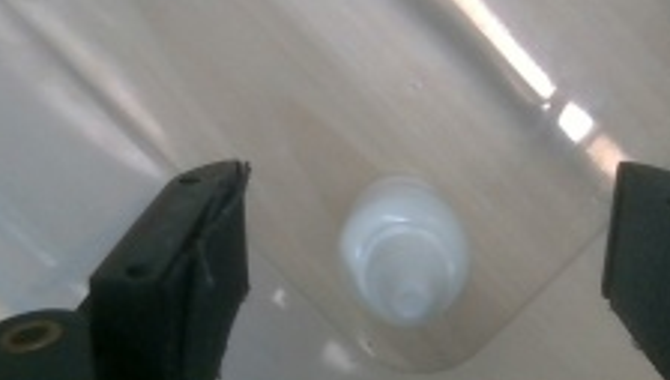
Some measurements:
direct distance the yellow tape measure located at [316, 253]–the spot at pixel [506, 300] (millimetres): No yellow tape measure visible
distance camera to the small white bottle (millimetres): 206
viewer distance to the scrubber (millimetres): Not in frame
